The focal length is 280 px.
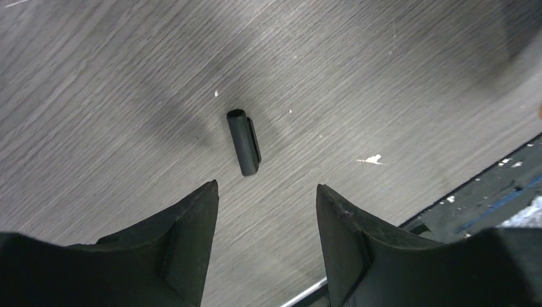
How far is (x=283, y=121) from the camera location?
0.560 feet

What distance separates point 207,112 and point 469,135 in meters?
0.207

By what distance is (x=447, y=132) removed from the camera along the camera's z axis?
212 millimetres

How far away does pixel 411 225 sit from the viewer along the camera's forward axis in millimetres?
274

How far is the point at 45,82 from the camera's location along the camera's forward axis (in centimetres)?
12.7

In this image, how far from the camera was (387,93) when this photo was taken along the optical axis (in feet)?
0.585

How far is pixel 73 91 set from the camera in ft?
0.432

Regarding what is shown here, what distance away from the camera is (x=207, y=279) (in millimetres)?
241

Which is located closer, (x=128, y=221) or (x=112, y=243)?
(x=112, y=243)

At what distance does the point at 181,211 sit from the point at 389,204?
203 millimetres

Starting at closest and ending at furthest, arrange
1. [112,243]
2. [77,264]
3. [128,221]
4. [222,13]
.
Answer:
1. [77,264]
2. [112,243]
3. [222,13]
4. [128,221]

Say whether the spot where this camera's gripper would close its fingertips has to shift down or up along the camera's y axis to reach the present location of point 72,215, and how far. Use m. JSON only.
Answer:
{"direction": "down", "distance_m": 0.020}

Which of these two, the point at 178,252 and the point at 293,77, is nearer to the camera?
the point at 178,252

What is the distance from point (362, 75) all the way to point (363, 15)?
0.034 m

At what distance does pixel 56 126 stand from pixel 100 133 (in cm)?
1.9

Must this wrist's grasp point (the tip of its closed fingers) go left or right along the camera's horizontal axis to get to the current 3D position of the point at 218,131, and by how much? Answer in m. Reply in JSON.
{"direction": "left", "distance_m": 0.028}

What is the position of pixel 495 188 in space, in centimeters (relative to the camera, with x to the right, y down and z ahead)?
(22.4, 3.3, 27.2)

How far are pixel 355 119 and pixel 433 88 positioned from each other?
2.26 inches

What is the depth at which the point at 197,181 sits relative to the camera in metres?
0.180

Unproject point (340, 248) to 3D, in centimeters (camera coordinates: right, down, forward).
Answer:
(2.5, 3.3, 9.8)

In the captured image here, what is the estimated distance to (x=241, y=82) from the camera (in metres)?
0.150

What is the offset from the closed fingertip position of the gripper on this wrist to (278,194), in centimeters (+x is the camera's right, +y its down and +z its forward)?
(0.8, 1.1, 5.5)

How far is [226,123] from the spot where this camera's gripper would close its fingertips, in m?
0.045

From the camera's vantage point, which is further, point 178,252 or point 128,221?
point 128,221

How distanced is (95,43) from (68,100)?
1.26 inches

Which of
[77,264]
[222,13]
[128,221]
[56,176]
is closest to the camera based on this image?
[77,264]

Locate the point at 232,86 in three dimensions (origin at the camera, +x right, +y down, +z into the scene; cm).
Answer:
(-2.1, -3.7, 15.0)
